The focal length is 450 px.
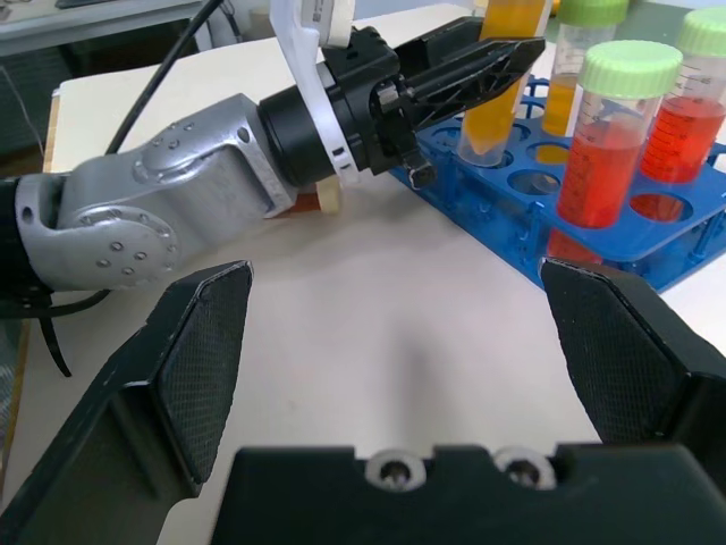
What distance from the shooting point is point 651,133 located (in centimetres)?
22.5

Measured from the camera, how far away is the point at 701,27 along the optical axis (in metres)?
0.184

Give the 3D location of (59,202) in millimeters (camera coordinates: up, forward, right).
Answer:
(32, 201, -135)

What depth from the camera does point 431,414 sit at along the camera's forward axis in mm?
191

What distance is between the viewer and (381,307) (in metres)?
0.239

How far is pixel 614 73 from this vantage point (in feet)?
0.528

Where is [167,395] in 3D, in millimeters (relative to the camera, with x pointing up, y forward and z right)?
(-17, 63, -27)

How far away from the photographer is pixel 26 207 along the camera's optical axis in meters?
0.186

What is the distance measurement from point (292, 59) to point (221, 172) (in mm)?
57

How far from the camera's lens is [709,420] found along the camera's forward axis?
61mm

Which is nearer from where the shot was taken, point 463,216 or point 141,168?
point 141,168

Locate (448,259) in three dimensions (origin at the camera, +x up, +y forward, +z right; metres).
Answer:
(0.008, 0.264, 0.053)

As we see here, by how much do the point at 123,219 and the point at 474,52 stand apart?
0.549ft

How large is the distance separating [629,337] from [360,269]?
7.75 inches

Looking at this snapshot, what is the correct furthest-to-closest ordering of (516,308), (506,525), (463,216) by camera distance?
(463,216), (516,308), (506,525)

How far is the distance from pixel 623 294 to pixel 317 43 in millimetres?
169

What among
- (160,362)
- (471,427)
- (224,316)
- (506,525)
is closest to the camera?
(506,525)

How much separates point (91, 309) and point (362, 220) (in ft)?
0.557

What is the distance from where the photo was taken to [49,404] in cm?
21.1

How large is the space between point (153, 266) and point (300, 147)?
0.087 m

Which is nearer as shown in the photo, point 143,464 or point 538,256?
point 143,464

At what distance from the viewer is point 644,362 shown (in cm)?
6.8
